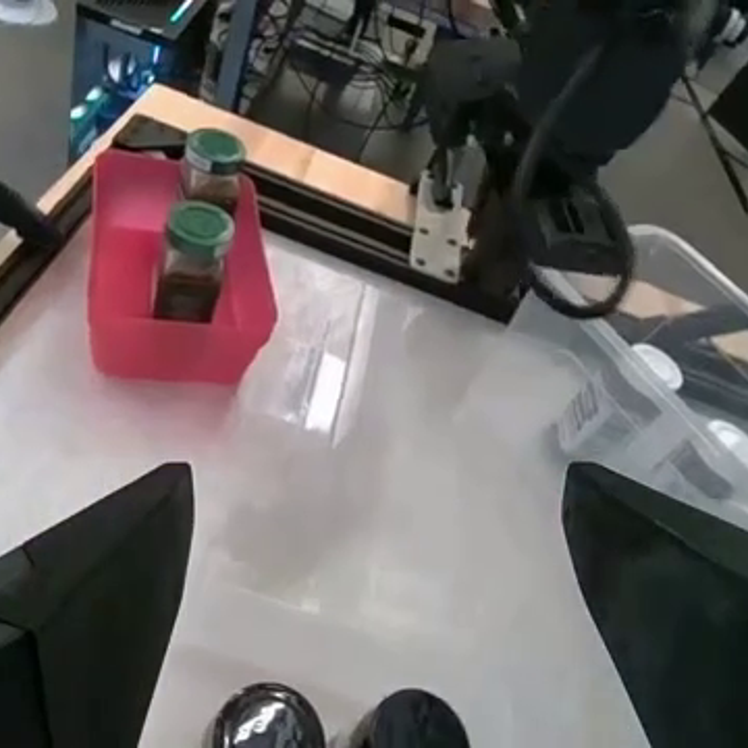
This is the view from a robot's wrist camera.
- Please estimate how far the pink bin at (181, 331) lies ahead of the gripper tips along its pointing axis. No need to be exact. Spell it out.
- thirty-four centimetres
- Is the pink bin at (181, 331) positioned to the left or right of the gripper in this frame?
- left
